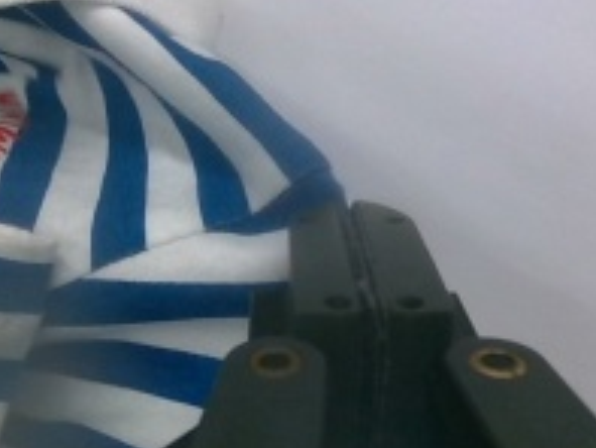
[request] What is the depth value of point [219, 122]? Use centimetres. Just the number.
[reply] 12.5
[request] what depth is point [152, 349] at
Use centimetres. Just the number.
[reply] 11.9
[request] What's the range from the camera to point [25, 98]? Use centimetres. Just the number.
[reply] 15.8
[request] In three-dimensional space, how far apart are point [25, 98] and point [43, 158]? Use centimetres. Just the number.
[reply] 2.8
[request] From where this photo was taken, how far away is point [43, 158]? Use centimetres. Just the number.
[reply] 13.9
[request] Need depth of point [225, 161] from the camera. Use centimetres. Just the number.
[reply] 12.8
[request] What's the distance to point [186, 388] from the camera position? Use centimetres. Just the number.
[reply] 11.4
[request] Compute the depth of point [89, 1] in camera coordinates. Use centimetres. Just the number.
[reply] 13.0
